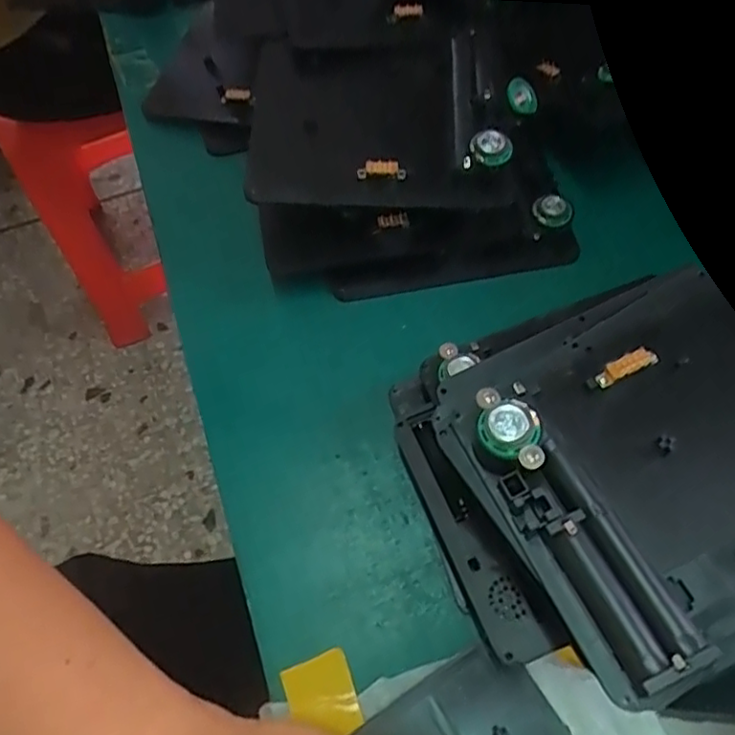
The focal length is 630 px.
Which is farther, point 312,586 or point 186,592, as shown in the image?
point 186,592

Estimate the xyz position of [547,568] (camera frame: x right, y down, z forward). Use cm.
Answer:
(5.9, 6.6, 20.7)

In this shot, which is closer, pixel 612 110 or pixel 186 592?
pixel 612 110

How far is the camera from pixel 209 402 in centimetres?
30.9

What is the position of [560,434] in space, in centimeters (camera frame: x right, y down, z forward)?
(6.5, 2.2, 21.4)

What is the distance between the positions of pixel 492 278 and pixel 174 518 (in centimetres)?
85.6

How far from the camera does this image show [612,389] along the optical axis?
0.229 meters

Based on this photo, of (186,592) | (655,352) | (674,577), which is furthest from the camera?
(186,592)

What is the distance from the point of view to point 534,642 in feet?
0.765

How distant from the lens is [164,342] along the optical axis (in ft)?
3.883

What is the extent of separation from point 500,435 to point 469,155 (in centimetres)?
15.1

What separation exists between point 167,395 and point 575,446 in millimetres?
1011

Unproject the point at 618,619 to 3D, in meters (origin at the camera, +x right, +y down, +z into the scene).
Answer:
(0.074, 0.074, 0.186)

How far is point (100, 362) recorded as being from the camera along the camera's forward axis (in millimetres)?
1181

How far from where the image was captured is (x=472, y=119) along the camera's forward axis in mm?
313

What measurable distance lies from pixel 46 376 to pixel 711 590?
119.4 centimetres

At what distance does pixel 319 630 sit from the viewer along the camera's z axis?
0.863 feet

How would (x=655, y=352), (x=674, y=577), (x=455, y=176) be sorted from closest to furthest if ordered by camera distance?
(x=674, y=577) → (x=655, y=352) → (x=455, y=176)

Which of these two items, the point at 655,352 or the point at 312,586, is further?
the point at 312,586

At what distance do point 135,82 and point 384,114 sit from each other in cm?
16.6

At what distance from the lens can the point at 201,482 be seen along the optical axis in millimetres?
1060

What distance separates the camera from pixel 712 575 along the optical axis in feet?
0.647

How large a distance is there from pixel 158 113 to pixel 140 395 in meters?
0.832
